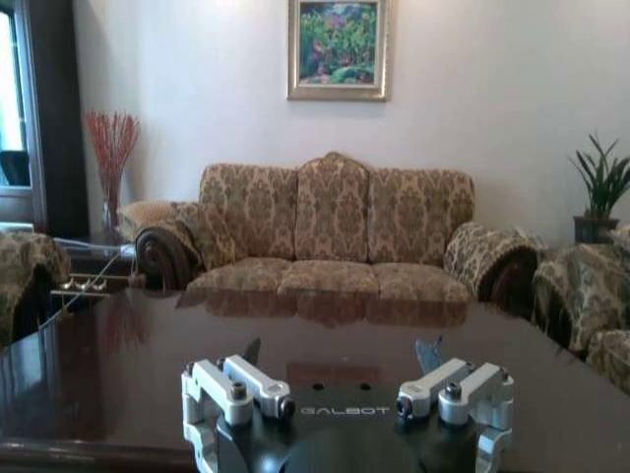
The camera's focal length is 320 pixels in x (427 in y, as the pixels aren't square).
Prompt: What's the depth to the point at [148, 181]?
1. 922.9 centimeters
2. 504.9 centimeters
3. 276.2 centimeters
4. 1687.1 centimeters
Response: 3. 276.2 centimeters

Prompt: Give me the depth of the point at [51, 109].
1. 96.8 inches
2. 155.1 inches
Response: 1. 96.8 inches

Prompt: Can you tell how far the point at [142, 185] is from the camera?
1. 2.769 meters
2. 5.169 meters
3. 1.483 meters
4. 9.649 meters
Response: 1. 2.769 meters

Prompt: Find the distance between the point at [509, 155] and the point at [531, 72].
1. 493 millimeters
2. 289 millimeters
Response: 1. 493 millimeters

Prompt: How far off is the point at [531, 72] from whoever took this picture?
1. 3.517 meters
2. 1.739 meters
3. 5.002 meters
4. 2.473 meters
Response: 4. 2.473 meters

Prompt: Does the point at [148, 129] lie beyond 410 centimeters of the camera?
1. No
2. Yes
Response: 1. No

